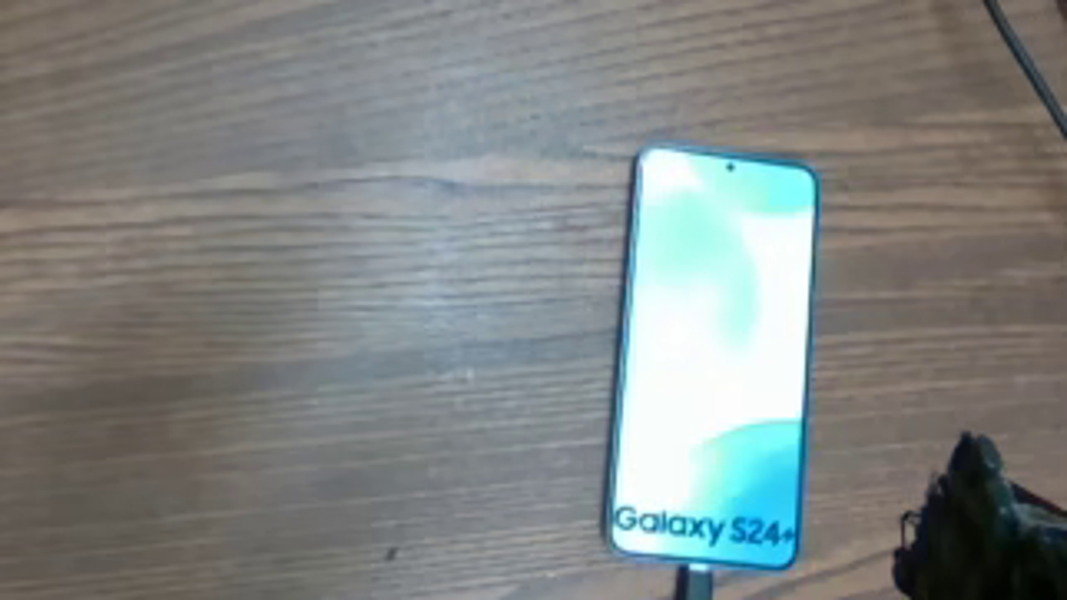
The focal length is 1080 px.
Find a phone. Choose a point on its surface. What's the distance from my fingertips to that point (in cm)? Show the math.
Where the fingertips would meet: at (416, 522), depth ≈ 9.5 cm
Phone: at (707, 459), depth ≈ 41.3 cm
Ahead = object depth - fingertip depth = 41.3 - 9.5 = 31.8 cm
Right of the fingertips ≈ 10.9 cm
Down from the fingertips ≈ 8.9 cm
Total distance = √(ahead² + right² + down²) = √(31.8² + 10.9² + 8.9²) = 34.8 cm
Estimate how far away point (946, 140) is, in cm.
45.4
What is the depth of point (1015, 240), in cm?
45.0
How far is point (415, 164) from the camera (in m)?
0.43
